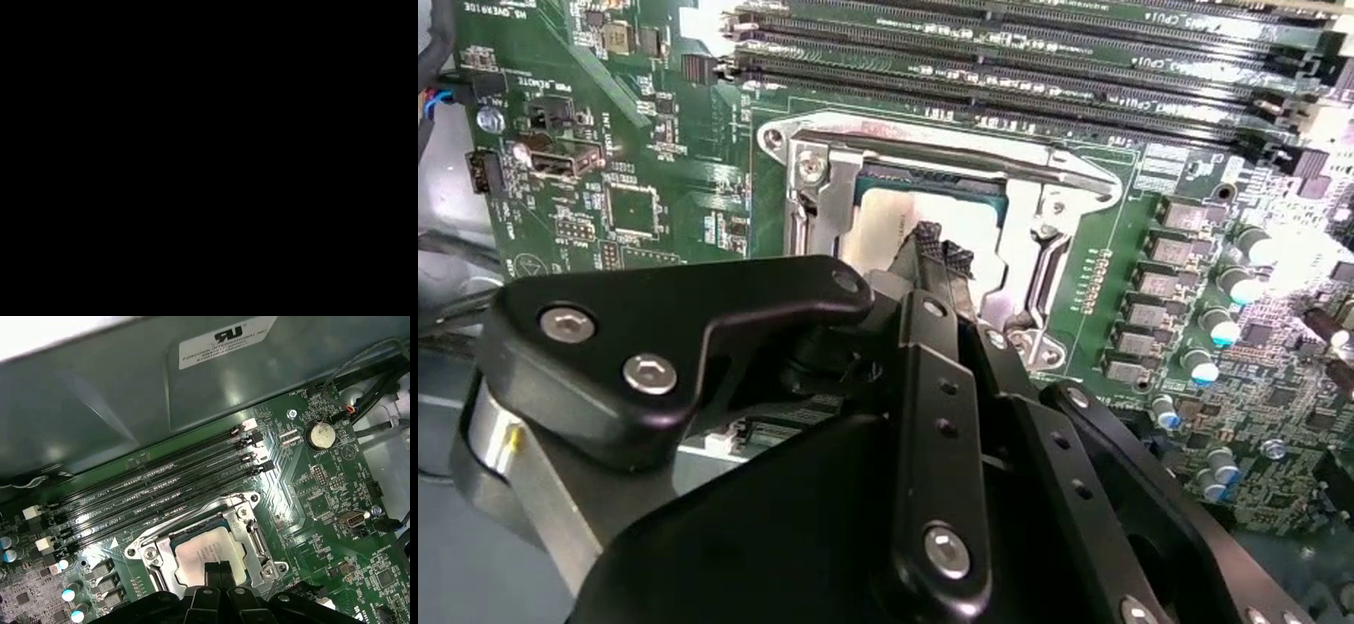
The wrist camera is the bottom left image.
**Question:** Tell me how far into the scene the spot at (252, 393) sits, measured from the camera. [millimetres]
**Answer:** ~155 mm

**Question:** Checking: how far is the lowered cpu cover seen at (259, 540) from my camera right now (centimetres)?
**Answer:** ~18.0 cm

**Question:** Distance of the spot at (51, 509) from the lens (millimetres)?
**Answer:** ~162 mm

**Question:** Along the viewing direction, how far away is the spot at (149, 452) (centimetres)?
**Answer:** ~17.7 cm

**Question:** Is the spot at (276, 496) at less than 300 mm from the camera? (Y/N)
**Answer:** Y

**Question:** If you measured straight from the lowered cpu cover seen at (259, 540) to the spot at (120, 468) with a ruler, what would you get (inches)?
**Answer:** ~4.3 in

